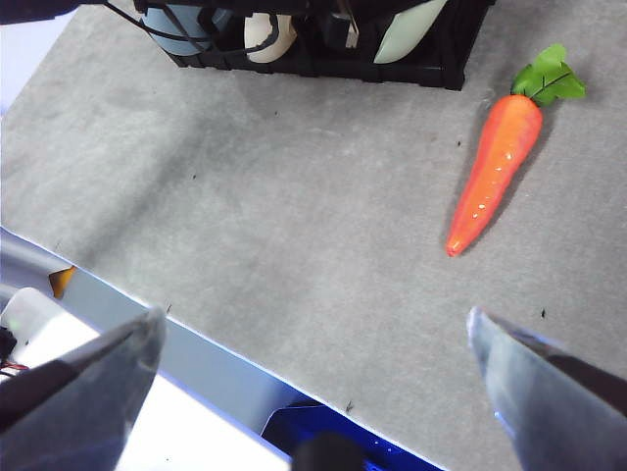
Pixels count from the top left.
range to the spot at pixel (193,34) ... 52 cm.
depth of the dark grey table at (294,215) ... 45 cm.
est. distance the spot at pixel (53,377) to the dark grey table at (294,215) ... 36 cm.
